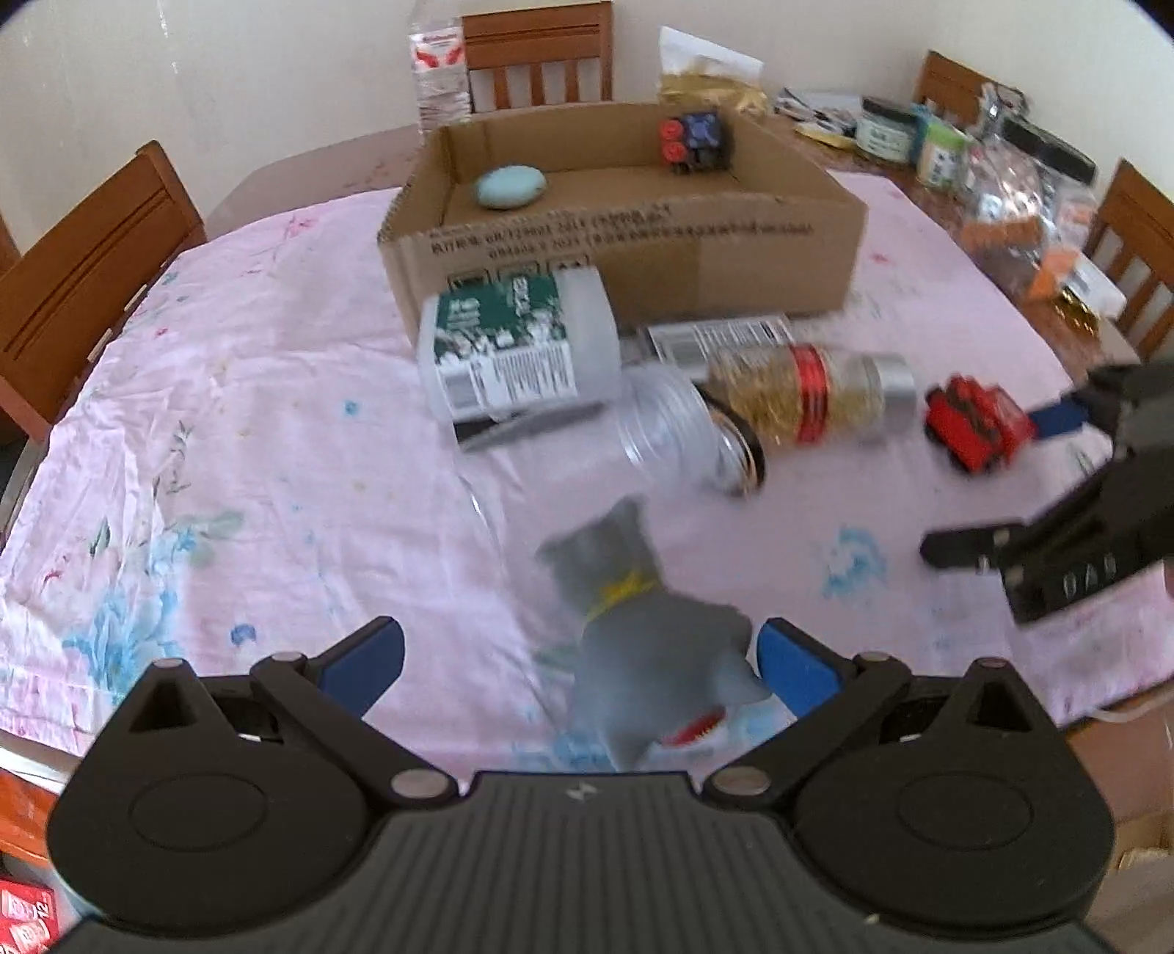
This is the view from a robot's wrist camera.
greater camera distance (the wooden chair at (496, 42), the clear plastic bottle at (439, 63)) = the wooden chair
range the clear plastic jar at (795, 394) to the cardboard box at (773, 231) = 3.9 inches
